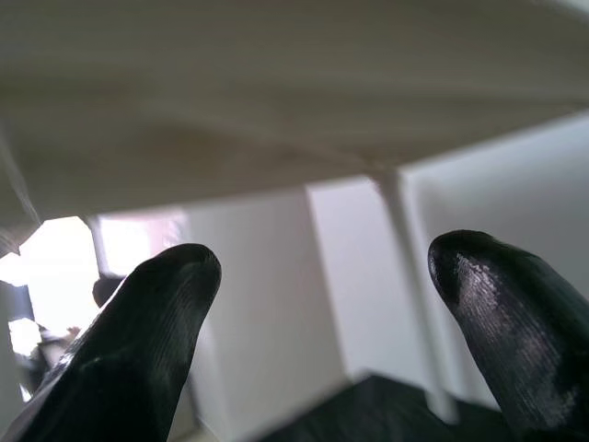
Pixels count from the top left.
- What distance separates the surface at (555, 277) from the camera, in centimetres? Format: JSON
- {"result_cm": 6.9}
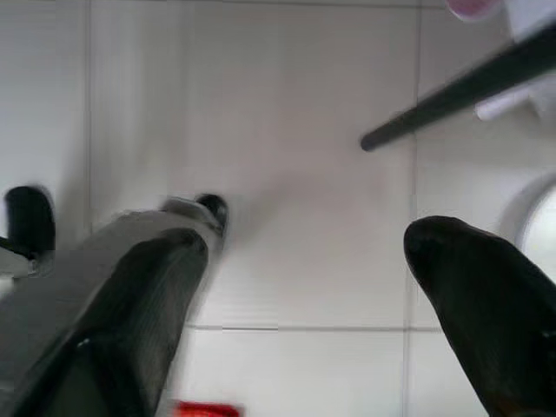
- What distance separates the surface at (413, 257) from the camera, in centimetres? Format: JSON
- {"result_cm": 9.8}
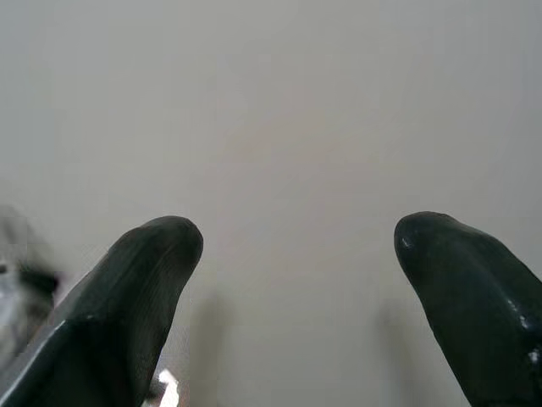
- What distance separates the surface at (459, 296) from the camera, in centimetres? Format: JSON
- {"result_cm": 7.1}
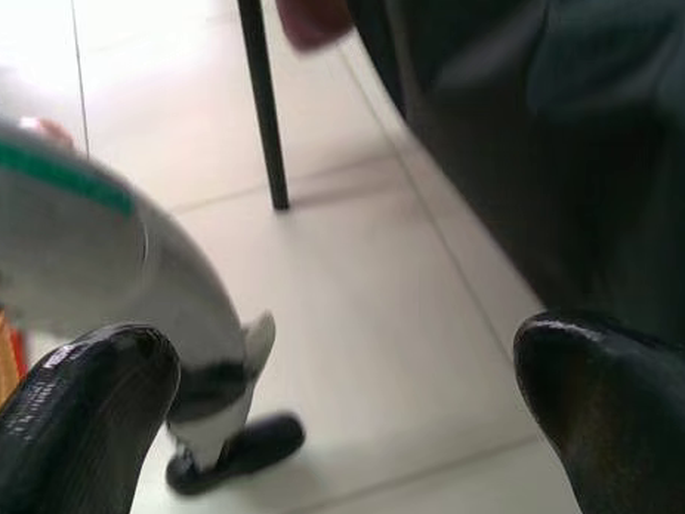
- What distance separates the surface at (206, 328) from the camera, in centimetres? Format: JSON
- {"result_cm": 38.0}
